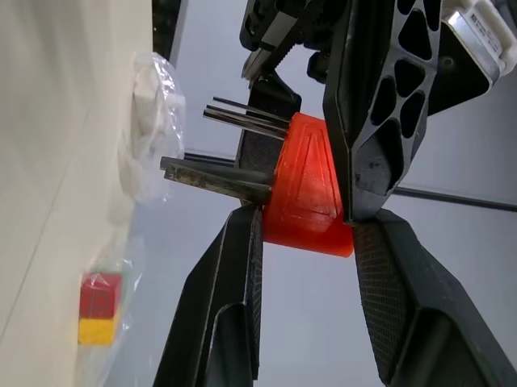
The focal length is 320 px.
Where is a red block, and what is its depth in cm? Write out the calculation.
Location: (101, 288)
Edges: (100, 272), (100, 318)
Apparent size = 318 - 272 = 46 px
True size ≈ 5.1 cm
Distance from the camera = focal length × true size / apparent size = 320 × 5.1 / 46 = 35.5 cm
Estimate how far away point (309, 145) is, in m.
0.097
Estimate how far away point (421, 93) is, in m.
0.083
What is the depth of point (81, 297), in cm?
35.0
